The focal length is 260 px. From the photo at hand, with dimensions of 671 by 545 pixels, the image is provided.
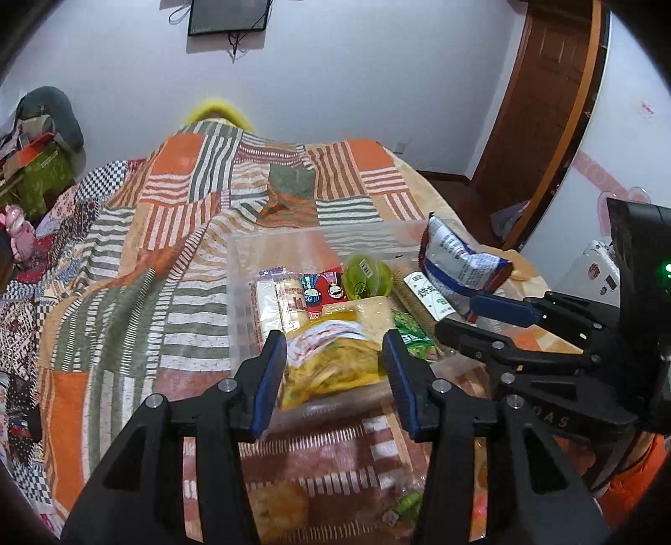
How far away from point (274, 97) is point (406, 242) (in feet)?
4.49

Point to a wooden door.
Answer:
[541,97]

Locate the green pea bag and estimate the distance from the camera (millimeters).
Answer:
(412,336), 197 millimeters

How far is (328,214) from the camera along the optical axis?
50.2 cm

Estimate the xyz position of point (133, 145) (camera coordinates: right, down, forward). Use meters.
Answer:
(-1.162, -0.727, 1.007)

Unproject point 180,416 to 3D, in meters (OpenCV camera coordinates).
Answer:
(-0.049, 0.046, 0.062)

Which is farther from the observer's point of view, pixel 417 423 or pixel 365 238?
pixel 365 238

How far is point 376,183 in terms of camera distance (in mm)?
584

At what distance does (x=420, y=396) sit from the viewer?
0.07 metres

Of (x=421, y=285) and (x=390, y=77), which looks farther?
(x=390, y=77)

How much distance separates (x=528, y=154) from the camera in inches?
56.16

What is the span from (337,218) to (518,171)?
1.94 m

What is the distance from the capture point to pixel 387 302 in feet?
0.66

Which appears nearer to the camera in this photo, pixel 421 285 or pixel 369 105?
pixel 421 285

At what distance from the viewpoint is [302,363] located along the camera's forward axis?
140 millimetres

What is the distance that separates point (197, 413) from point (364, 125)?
5.811 feet

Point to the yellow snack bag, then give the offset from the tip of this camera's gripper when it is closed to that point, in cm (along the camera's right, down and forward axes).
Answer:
(331,361), offset (-0.2, 1.5, 0.8)

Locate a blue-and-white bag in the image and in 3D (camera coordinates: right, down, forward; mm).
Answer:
(458,259), at (117, -12, 226)

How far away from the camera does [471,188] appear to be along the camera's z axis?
2131 mm

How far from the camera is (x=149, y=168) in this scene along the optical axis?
0.46 m

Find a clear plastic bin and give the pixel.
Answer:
(293,238)

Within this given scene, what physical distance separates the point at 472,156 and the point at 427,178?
562 mm
